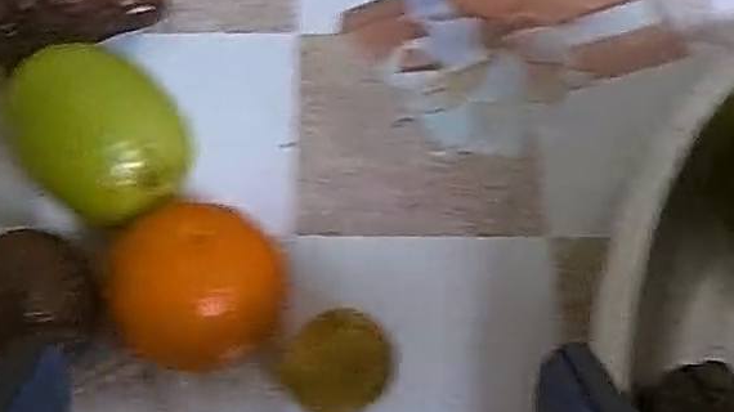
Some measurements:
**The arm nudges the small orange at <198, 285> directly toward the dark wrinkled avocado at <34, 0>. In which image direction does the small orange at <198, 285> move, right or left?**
left

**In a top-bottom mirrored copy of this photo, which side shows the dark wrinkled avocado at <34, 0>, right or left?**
left

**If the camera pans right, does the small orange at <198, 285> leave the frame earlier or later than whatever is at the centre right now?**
earlier

